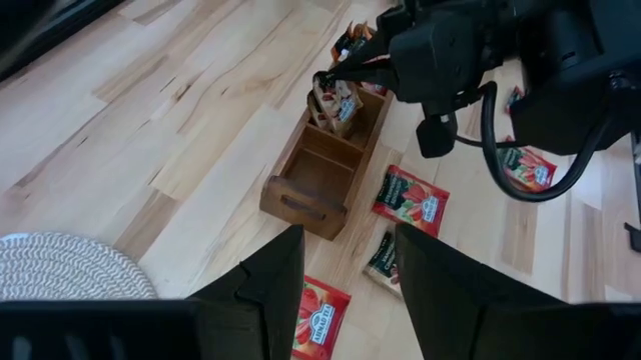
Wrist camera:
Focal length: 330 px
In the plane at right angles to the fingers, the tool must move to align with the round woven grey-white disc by 22 centimetres left and 9 centimetres down.
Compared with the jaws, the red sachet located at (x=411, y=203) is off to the right.
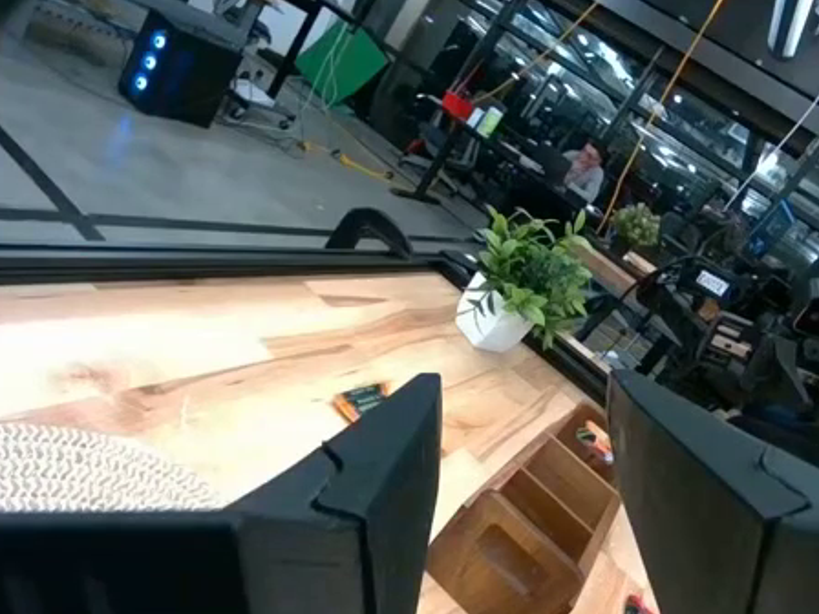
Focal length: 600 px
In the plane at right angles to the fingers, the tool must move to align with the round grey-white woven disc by 20 centimetres left and 9 centimetres down.
